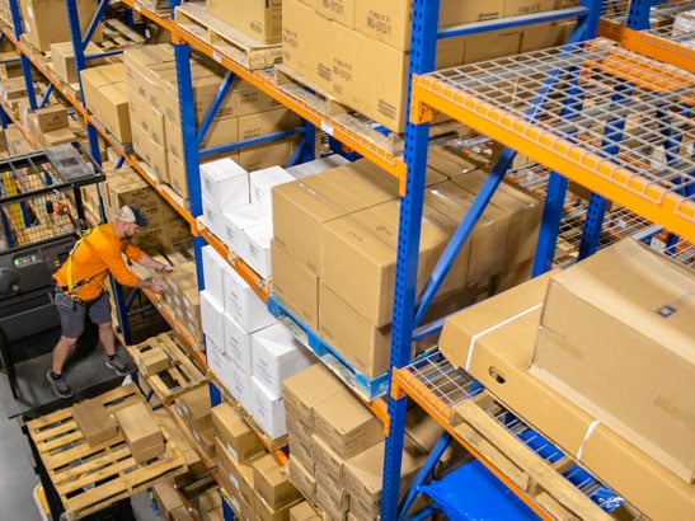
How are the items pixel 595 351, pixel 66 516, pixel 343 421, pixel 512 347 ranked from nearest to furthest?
pixel 595 351 < pixel 512 347 < pixel 343 421 < pixel 66 516

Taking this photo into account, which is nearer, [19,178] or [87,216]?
[19,178]

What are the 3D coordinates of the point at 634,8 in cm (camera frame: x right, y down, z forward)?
(136, -120, 332)

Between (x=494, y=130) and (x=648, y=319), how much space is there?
829 mm

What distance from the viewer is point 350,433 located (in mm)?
3828

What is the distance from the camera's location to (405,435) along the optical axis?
3942mm

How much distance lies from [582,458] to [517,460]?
0.28 m

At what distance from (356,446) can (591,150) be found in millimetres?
2283

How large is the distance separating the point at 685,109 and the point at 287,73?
73.9 inches

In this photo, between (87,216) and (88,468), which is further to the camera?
(87,216)

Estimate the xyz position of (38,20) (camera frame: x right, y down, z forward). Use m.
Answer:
(-3.03, -2.35, 7.14)

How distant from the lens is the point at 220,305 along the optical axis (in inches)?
197

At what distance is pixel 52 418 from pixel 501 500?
164 inches

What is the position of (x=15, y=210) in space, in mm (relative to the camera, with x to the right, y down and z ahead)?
(-4328, -656, 9514)

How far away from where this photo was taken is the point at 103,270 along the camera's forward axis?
19.7ft

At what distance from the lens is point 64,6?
281 inches

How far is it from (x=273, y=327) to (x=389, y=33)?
2412 millimetres

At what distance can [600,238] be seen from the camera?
13.0 feet

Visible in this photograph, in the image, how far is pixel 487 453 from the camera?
9.48ft

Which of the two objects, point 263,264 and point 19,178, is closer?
point 263,264

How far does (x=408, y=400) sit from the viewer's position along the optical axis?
377 centimetres

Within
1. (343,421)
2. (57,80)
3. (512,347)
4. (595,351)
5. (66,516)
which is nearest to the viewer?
(595,351)

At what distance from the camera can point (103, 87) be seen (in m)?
6.05
